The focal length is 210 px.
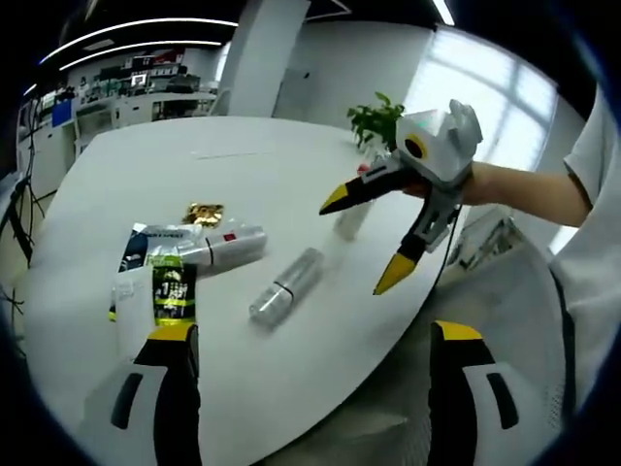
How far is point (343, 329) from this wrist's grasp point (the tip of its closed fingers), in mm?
129

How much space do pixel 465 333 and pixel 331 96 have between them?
10.716ft

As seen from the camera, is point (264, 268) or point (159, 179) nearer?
point (264, 268)

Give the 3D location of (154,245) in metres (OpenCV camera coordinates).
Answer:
(-0.222, 0.017, 0.222)

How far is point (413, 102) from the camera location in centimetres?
192.6

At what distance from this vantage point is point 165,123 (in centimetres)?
66.6

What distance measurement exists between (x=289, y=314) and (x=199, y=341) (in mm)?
109

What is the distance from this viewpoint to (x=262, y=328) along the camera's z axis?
0.202m

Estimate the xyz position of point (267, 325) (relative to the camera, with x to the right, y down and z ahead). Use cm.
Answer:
(-5.2, 10.2, 20.6)

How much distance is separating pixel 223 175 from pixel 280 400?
441 mm

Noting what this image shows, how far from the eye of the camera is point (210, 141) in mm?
576

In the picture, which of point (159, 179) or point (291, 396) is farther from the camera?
point (159, 179)

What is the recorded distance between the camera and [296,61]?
269.4 centimetres

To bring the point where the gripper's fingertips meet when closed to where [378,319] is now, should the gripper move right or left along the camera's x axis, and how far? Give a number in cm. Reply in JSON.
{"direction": "right", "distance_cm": 8.9}

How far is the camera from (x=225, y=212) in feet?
1.088

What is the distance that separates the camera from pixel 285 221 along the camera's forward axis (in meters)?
0.360

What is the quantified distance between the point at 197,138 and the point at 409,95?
2.473 meters

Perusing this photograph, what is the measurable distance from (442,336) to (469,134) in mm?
159

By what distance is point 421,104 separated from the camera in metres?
1.874

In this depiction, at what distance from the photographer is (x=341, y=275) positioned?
0.982 feet

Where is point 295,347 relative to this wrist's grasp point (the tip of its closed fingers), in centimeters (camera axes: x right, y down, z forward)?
(-1.8, 7.2, 7.2)

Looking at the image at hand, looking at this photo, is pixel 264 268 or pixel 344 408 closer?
pixel 344 408

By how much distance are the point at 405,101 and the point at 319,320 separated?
2.703 m

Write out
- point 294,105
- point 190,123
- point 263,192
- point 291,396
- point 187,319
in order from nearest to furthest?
point 291,396 < point 187,319 < point 263,192 < point 190,123 < point 294,105

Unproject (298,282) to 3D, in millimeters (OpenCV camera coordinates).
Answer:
(-19, 58, 232)

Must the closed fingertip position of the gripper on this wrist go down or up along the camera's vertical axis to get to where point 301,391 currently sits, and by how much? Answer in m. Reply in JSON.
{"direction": "down", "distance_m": 0.105}

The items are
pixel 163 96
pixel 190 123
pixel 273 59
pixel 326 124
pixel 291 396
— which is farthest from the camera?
pixel 326 124
